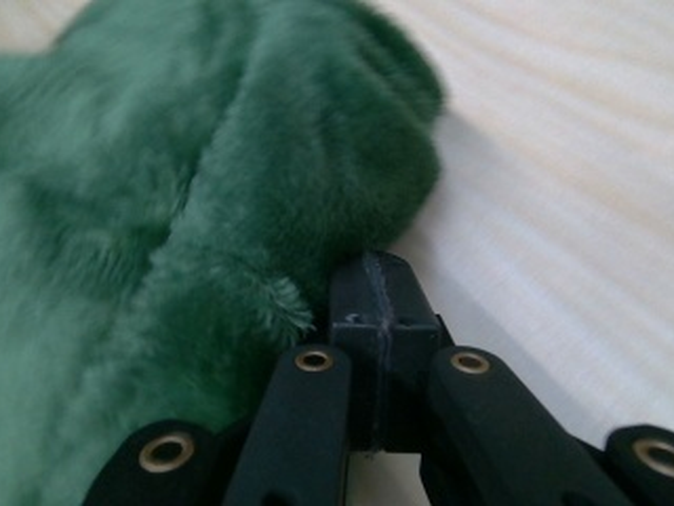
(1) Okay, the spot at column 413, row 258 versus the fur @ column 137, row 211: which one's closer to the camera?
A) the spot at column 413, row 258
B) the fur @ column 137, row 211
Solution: B)
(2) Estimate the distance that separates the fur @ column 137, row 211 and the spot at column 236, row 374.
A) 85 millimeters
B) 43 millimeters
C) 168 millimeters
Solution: B)
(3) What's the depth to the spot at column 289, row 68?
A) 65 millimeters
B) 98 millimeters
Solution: B)
